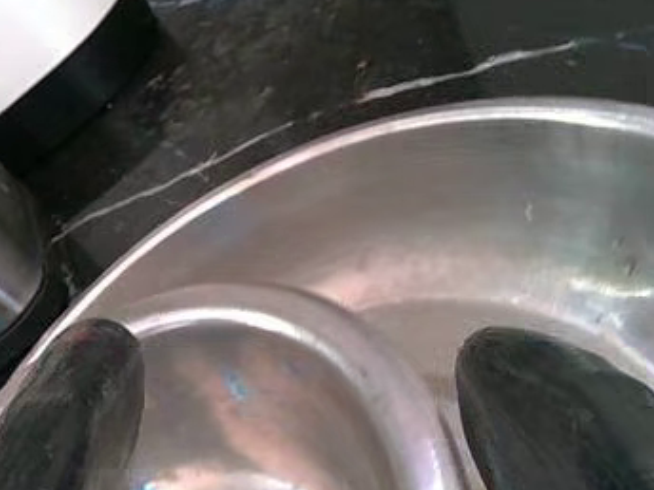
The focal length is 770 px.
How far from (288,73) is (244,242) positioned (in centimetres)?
12.7

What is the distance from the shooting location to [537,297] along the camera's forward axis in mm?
160

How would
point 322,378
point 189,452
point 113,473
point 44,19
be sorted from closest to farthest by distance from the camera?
point 113,473
point 322,378
point 189,452
point 44,19

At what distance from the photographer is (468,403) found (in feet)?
0.326

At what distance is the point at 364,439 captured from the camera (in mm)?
119

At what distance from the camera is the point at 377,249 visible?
7.11 inches

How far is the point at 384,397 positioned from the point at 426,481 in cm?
1.6

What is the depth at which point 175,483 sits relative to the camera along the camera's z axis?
14.7 cm

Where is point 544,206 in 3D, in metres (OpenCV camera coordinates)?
(0.042, -0.008, 0.160)

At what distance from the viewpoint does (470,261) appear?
0.170 meters

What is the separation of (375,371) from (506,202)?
0.201 ft

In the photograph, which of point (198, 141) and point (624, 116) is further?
point (198, 141)

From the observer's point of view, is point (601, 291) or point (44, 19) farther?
point (44, 19)

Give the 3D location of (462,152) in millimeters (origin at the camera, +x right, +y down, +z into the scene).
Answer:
(27, -19, 164)

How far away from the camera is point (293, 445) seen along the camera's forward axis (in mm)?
138

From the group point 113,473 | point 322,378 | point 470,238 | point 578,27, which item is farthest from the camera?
point 578,27

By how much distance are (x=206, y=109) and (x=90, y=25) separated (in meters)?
0.087

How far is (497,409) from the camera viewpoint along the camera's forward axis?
0.090 meters

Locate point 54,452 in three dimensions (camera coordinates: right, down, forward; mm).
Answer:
(-25, 19, 65)

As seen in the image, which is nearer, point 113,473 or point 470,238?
point 113,473

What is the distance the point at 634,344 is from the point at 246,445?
0.241 feet

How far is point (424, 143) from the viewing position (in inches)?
6.58

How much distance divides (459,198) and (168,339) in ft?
0.230
